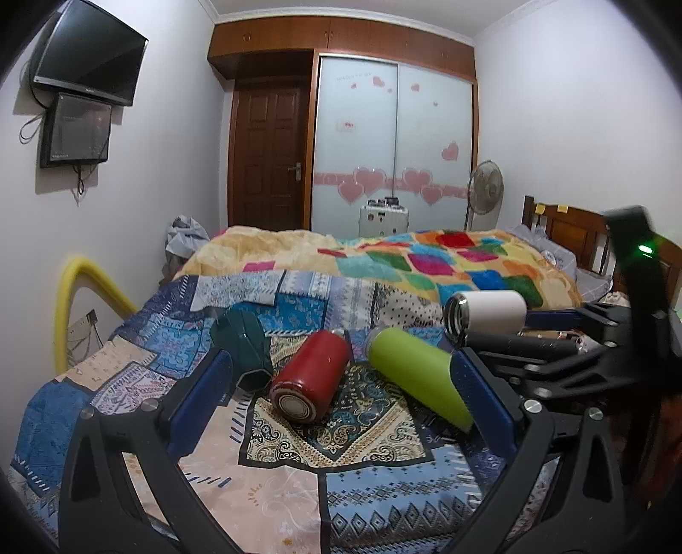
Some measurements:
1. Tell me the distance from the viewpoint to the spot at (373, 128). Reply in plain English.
The scene depth at the spot at (373, 128) is 198.9 cm.
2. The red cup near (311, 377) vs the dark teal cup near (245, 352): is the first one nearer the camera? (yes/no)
yes
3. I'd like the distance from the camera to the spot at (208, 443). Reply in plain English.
The photo places the spot at (208, 443) at a depth of 19.1 cm.
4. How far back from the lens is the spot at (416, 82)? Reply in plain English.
The estimated depth of the spot at (416, 82) from the camera is 183.2 cm.
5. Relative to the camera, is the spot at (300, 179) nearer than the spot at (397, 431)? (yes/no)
no
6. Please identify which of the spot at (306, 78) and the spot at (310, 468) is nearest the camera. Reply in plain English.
Comparing the spot at (306, 78) with the spot at (310, 468), the nearer to the camera is the spot at (310, 468).
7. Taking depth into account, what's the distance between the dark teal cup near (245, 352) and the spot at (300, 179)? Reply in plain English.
The actual distance between the dark teal cup near (245, 352) and the spot at (300, 179) is close to 263.6 cm.
